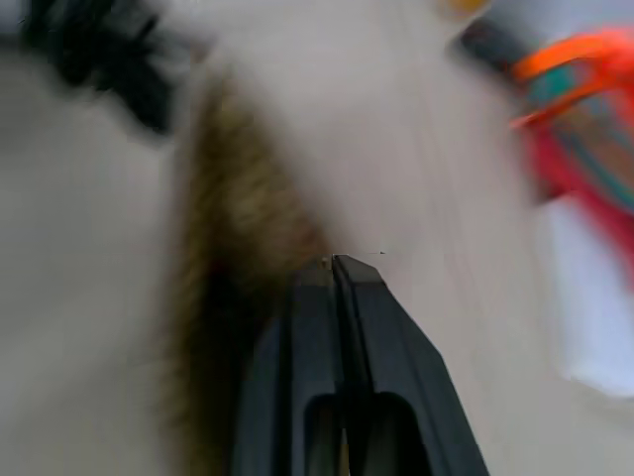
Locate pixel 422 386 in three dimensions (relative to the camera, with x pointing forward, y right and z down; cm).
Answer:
(5.9, 1.7, 2.3)

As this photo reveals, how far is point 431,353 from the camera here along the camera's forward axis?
65 millimetres

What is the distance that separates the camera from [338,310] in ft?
0.24

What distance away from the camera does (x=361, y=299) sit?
7.0cm

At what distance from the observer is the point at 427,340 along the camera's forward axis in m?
0.07

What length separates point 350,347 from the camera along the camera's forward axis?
0.07 m

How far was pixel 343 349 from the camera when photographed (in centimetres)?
6.9

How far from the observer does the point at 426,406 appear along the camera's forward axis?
0.188 feet

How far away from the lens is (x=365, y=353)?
63 millimetres

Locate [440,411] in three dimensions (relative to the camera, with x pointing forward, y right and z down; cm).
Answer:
(5.7, 1.9, 2.6)

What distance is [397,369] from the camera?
0.200 feet
